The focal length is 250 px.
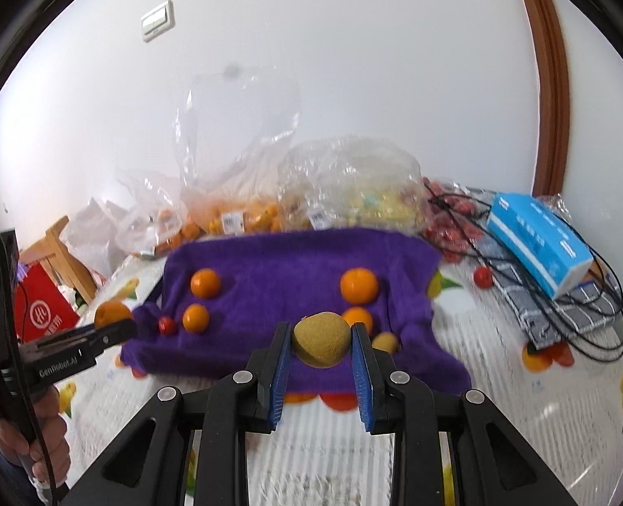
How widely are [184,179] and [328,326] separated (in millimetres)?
240

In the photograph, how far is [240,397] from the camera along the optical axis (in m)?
0.07

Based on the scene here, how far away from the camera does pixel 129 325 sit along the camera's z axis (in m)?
0.17

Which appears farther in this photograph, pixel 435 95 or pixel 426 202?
pixel 435 95

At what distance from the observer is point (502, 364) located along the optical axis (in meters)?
0.17

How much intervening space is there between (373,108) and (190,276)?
0.42 meters

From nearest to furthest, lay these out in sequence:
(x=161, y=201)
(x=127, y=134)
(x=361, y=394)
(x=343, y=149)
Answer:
(x=361, y=394)
(x=343, y=149)
(x=161, y=201)
(x=127, y=134)

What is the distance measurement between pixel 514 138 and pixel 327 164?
45.9cm

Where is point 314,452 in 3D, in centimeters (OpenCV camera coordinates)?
(0.1, 15.6, 15.2)

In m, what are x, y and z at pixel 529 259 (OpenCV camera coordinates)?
(0.270, 0.004, 0.228)

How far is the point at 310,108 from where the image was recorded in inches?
16.30

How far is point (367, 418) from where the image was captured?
6.5cm

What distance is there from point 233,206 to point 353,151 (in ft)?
0.87

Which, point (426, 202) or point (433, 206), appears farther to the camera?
point (433, 206)

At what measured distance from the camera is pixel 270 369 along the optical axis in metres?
0.08

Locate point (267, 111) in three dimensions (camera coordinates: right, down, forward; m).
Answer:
(-0.060, -0.192, 0.300)

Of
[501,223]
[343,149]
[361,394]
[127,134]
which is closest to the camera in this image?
[361,394]

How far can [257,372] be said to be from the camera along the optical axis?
8.1 cm

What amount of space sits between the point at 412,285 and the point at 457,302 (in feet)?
0.20

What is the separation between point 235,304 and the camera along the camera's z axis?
30.0 centimetres

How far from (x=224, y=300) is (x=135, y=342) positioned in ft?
0.43

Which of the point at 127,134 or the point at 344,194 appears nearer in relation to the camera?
the point at 344,194

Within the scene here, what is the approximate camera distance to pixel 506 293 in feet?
0.73
